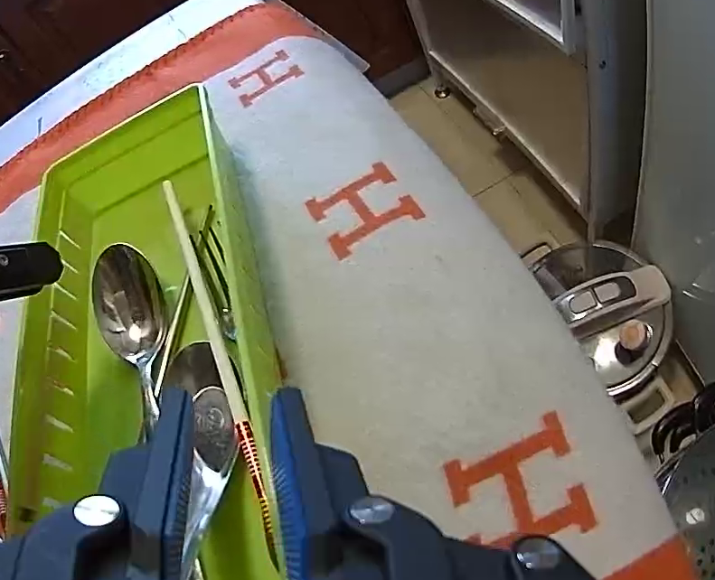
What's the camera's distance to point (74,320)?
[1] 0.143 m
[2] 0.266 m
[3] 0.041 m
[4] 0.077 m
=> 2
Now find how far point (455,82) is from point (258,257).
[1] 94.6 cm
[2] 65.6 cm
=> 1
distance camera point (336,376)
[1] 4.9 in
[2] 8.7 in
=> 2
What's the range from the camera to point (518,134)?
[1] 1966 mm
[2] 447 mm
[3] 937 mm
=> 3
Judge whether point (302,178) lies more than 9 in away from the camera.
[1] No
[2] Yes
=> 2
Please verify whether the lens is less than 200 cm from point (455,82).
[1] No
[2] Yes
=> 2
